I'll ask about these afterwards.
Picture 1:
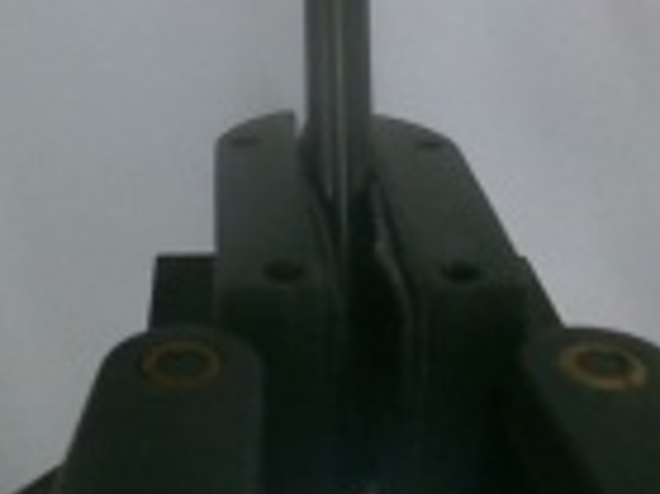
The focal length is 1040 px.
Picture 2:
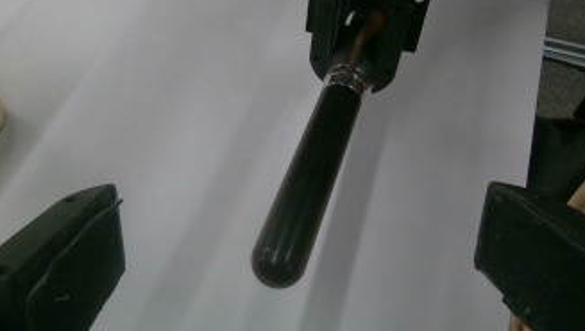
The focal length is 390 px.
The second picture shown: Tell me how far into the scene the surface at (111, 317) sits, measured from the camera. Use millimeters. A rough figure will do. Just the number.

178

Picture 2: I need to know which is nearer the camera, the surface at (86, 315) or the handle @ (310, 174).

surface at (86, 315)

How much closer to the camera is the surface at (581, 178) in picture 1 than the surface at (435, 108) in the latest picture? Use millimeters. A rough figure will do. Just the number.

94

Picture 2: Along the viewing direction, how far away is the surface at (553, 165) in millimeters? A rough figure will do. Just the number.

294

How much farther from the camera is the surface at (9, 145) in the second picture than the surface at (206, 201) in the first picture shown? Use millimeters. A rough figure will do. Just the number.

60

